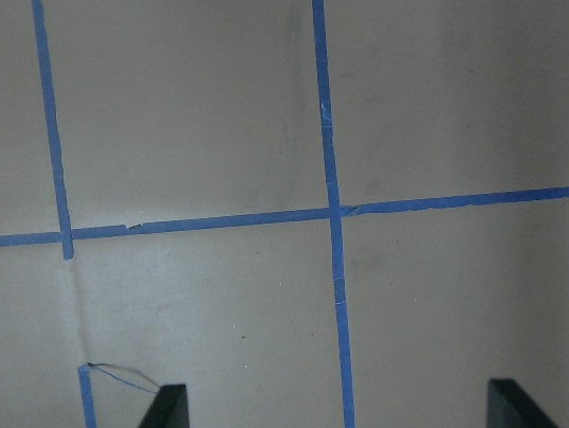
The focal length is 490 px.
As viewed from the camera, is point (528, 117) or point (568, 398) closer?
point (528, 117)

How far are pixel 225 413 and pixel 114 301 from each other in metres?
0.150

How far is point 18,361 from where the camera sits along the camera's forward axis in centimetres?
47.0

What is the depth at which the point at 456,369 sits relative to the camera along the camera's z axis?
459 mm

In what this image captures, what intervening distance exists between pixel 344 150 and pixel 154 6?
20.7 cm

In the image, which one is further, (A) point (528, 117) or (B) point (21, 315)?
(B) point (21, 315)

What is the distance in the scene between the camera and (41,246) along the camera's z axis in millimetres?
456

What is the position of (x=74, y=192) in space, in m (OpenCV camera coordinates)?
(-0.190, -0.020, 0.449)

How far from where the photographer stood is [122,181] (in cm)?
44.7

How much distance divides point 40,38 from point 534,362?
539mm

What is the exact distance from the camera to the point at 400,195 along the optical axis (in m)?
0.441

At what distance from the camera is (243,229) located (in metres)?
0.449

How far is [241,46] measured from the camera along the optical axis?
0.429 meters

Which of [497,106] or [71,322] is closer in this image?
[497,106]

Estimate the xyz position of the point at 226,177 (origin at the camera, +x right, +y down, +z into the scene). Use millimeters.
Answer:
(-52, -33, 443)

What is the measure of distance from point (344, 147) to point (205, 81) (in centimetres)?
13.6

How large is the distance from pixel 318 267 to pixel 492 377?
0.665 ft

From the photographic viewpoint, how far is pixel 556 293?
1.467 feet

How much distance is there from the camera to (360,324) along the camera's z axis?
456mm

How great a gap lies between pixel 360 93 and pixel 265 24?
0.101 m

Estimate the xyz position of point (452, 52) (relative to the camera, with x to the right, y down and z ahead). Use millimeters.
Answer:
(147, -142, 424)
